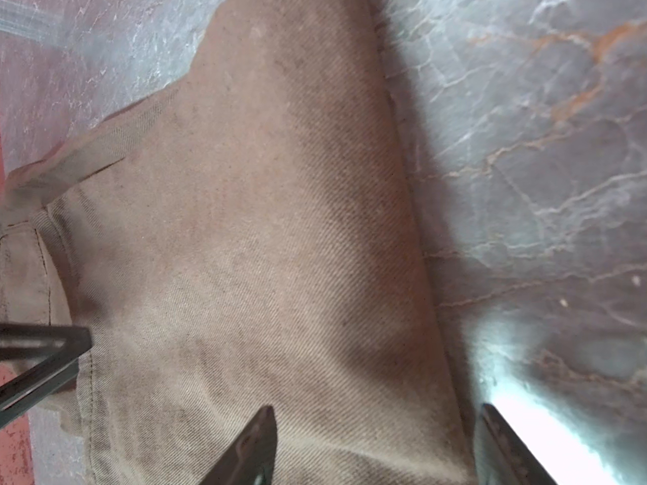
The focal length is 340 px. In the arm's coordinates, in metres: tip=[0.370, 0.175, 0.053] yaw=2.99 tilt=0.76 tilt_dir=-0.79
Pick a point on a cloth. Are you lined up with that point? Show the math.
Cloth: pixel (212, 230)
Going straight down, the gripper lands at: (405, 397)
Gap right in the picture ≈ -0.092 m
Gap up in the picture ≈ 0.049 m
Picture right, in the arm's axes = (cos(yaw), sin(yaw)) = (cos(2.99), sin(2.99)) = (-0.989, 0.151)
Picture up, in the arm's axes = (-sin(yaw), cos(yaw)) = (-0.151, -0.989)
Move = gap right × picture right + gap up × picture up = -0.092 × (-0.989, 0.151) + 0.049 × (-0.151, -0.989) = (0.084, -0.062) m
New position = tip + move = (0.370, 0.175) + (0.084, -0.062) = (0.454, 0.113) m
Length of the move = √(0.084² + (-0.062)²) = 0.104 m
Lined up (within 0.02 m)? 0.104 ≥ 0.02, so no
